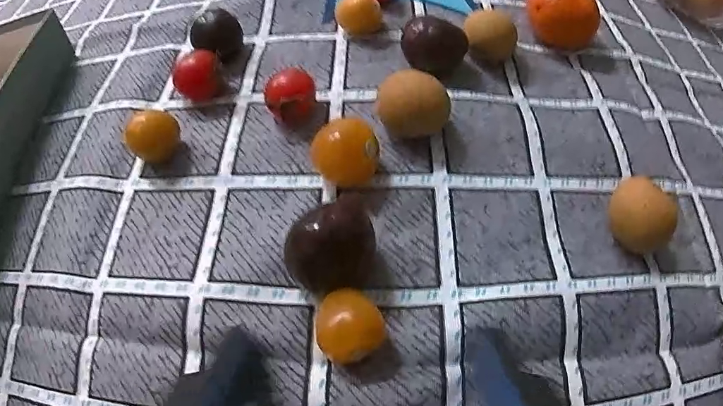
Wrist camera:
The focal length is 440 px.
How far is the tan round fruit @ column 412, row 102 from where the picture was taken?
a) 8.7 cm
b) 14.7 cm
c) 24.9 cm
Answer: b
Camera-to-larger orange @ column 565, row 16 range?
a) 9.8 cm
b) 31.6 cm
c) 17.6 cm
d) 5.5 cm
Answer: c
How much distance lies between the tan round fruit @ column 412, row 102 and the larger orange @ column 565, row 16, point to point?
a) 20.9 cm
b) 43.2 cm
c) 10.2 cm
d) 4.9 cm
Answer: c
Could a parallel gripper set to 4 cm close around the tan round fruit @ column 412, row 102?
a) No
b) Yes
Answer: b
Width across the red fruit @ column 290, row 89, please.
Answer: 1.9 cm.
